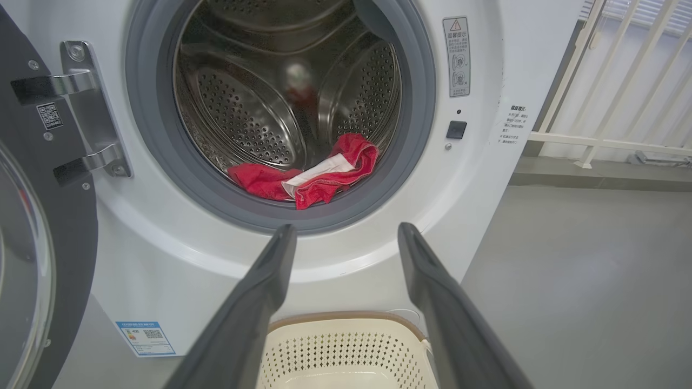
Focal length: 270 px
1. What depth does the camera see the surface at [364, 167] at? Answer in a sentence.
In camera coordinates, the surface at [364, 167] has a depth of 40.9 cm.
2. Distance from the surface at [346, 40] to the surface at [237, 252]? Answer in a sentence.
The straight-line distance between the surface at [237, 252] and the surface at [346, 40] is 43.2 cm.
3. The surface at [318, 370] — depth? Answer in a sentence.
The surface at [318, 370] lies at roughly 49.2 cm from the camera.
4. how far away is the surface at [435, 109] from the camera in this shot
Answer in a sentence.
The surface at [435, 109] has a depth from the camera of 30.8 cm.
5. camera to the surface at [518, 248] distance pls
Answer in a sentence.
Along the camera's viewing axis, the surface at [518, 248] is 85.3 cm out.
